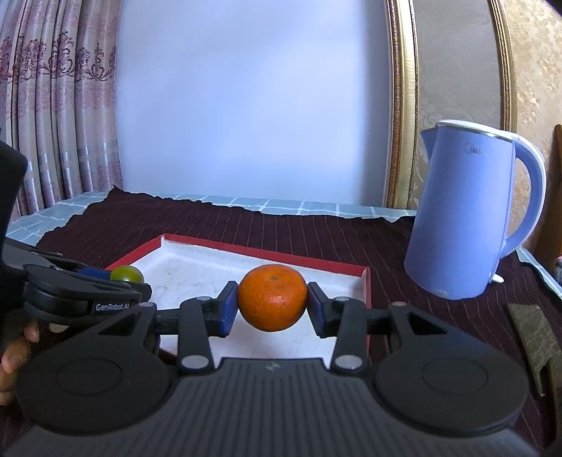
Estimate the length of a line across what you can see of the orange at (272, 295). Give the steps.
True size ≈ 3.4 cm
Opposite edges: (272, 264), (272, 331)
Size in the image = 331 − 264 = 67 px
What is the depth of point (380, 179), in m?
0.784
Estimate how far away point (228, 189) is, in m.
0.983
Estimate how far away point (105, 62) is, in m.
0.923
